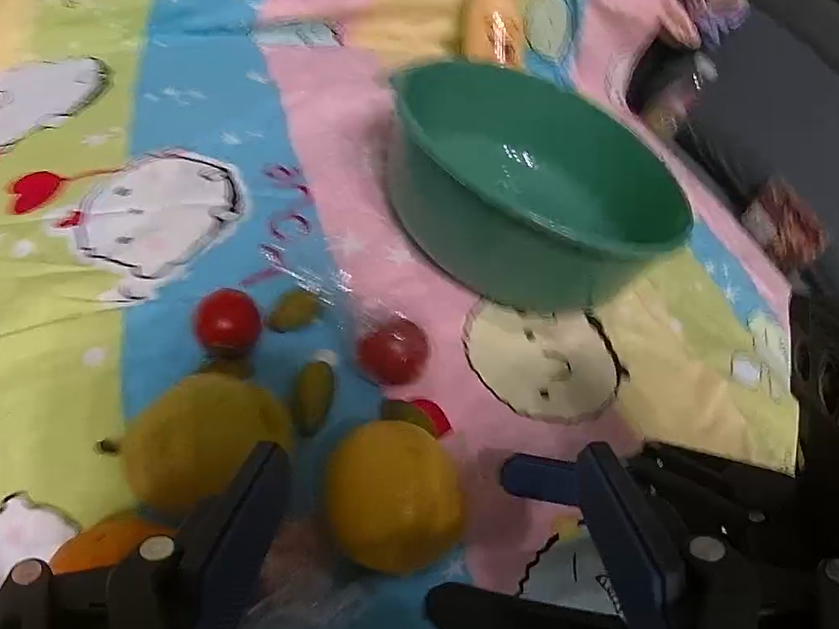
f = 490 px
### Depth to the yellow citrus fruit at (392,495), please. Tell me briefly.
Looks like 15.0cm.

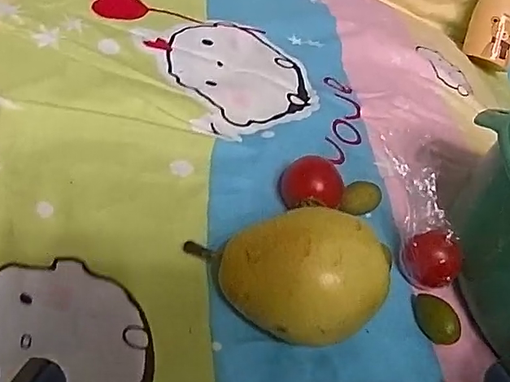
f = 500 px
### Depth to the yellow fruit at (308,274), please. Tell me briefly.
Looks like 17.3cm.

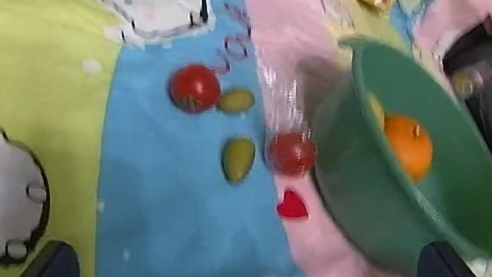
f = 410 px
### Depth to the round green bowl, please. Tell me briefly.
Looks like 23.1cm.

